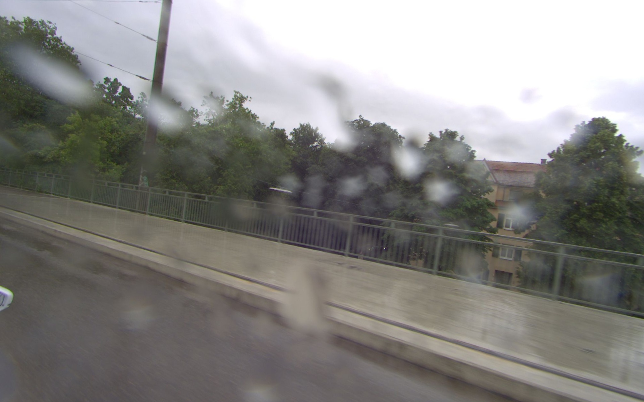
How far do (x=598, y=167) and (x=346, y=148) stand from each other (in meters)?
22.4

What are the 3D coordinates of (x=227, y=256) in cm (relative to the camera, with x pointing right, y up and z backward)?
(-212, -100, -733)

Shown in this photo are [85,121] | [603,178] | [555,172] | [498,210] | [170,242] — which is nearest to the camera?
[170,242]

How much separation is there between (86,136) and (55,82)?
11.3 m

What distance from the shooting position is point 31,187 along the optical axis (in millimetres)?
20675

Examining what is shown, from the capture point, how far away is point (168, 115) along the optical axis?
34.0 m

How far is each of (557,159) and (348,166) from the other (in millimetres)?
19795

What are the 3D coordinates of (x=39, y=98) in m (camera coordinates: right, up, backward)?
(-26.72, 10.10, -31.13)

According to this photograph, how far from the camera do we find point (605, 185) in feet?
77.8

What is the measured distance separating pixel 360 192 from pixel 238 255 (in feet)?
99.1

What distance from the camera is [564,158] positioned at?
25.1m

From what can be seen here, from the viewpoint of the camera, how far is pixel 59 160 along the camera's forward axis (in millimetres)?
21308

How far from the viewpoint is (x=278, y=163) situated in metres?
31.9

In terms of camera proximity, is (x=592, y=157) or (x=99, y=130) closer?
(x=592, y=157)

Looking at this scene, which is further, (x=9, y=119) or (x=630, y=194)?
(x=9, y=119)

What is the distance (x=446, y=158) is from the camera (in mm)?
27498

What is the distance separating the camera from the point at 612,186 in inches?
939

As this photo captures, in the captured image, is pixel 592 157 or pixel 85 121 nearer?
pixel 592 157

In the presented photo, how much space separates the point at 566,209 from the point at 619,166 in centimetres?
441

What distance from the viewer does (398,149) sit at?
41431 millimetres

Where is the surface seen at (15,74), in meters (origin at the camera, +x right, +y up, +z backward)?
(-29.93, 12.68, -32.14)

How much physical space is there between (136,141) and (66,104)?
5.67m

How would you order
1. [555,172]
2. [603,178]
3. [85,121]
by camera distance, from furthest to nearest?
1. [85,121]
2. [555,172]
3. [603,178]
